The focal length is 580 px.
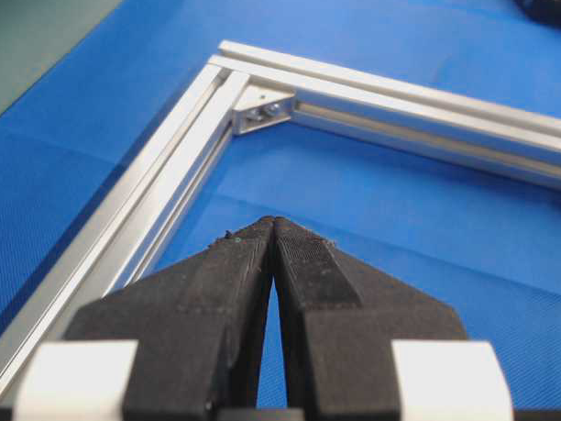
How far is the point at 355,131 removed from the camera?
1.160ft

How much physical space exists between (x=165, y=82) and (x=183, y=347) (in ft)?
1.121

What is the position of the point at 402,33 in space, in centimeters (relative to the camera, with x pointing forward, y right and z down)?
(44.6, 9.3, -13.5)

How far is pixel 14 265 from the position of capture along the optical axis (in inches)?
10.86

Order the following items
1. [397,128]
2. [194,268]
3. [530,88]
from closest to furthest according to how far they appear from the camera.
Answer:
1. [194,268]
2. [397,128]
3. [530,88]

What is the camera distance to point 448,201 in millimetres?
326

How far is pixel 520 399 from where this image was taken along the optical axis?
0.248m

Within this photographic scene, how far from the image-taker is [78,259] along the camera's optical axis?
0.806 feet

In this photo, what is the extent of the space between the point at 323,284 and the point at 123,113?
302 mm

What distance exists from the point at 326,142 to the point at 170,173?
110 mm

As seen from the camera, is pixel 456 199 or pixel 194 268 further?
pixel 456 199

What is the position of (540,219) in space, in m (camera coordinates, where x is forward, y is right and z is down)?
(0.321, 0.142, 0.005)

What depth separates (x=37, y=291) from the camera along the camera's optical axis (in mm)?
234

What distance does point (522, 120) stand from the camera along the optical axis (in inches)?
13.37

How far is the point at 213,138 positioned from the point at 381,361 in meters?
0.262

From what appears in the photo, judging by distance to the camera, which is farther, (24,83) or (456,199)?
(24,83)

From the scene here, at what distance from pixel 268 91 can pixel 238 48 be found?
4.2cm

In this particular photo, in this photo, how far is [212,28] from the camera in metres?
0.434

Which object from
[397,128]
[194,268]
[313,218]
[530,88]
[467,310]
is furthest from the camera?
[530,88]

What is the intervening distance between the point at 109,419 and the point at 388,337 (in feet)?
0.103

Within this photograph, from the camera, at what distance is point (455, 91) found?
1.309ft

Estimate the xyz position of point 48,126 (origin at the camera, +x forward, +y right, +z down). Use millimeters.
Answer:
(347, -140, -51)

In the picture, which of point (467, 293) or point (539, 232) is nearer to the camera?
point (467, 293)
